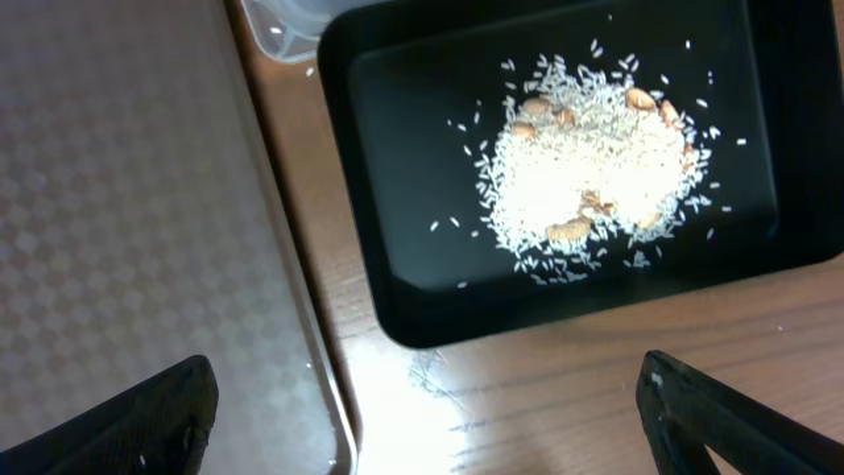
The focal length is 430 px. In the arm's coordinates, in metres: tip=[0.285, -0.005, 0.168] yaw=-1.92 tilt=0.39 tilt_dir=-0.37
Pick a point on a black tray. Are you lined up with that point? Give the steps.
Black tray: at (412, 53)
Going straight down, the gripper lands at: (416, 280)
Offset right in the picture ~ -0.004 m
Offset up in the picture ~ 0.140 m
Picture right, in the arm's axes = (cos(yaw), sin(yaw)) = (cos(-1.92), sin(-1.92)) = (-0.342, -0.940)
Picture up, in the arm's axes = (-sin(yaw), cos(yaw)) = (0.940, -0.342)
Move = offset right * picture right + offset up * picture up = -0.004 * (-0.342, -0.940) + 0.140 * (0.940, -0.342) = (0.133, -0.044) m
Target = tip + move = (0.285, -0.005) + (0.133, -0.044) = (0.418, -0.049) m
Length of the move = sqrt(0.133**2 + (-0.044)**2) = 0.140 m
Lined up (within 0.02 m)? 0.140 >= 0.02, so no
